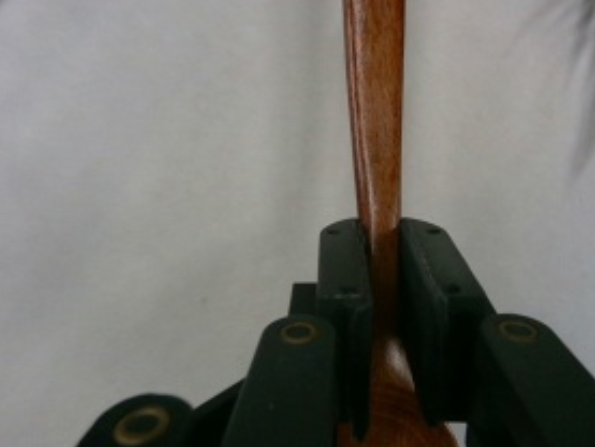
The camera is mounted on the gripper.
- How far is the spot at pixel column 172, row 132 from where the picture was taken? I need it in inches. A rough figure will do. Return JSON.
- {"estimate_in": 5}
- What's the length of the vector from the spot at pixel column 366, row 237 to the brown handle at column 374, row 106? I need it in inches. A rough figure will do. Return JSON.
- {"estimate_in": 1}
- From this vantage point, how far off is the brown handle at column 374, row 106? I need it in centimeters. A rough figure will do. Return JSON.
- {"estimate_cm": 9}
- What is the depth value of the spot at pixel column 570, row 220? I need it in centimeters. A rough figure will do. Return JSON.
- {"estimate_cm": 13}
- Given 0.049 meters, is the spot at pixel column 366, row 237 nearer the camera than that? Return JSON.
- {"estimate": false}
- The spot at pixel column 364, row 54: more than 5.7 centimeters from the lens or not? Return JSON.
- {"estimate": true}
